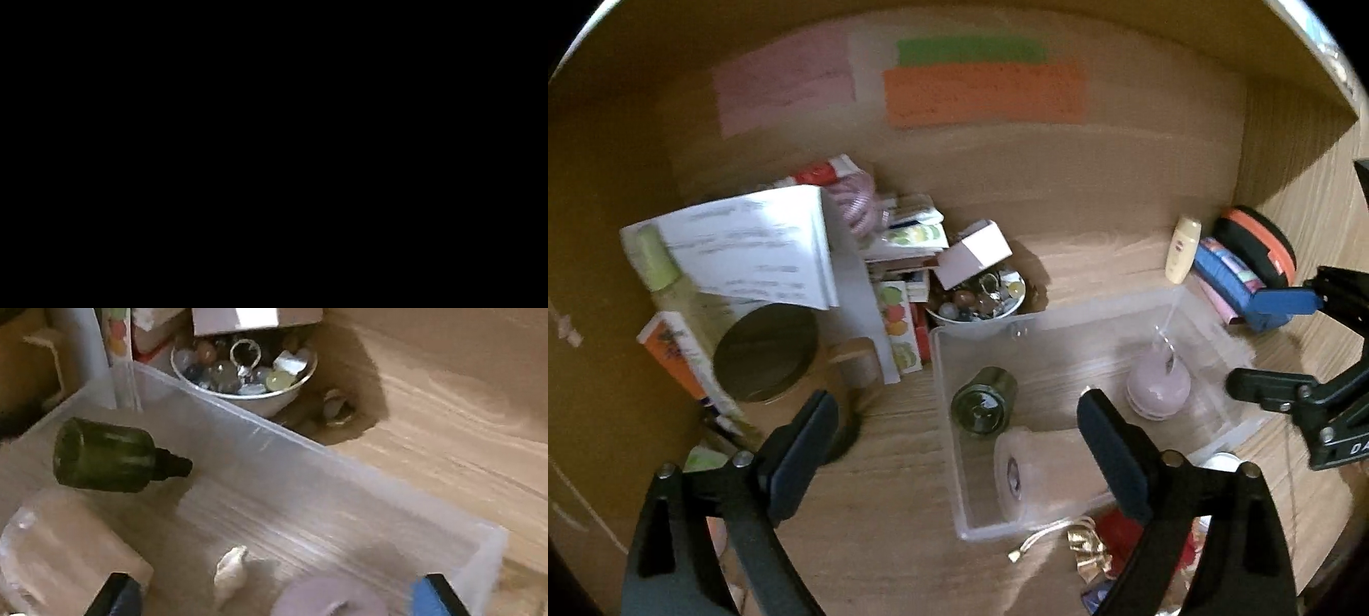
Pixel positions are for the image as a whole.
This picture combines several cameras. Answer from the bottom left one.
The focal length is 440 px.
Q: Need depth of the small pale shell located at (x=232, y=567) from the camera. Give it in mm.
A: about 247 millimeters
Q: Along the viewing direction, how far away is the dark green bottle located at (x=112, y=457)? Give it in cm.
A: about 24.0 centimeters
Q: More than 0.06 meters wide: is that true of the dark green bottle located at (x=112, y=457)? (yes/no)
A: no
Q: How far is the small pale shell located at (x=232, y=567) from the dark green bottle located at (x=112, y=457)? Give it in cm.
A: about 9.4 centimeters
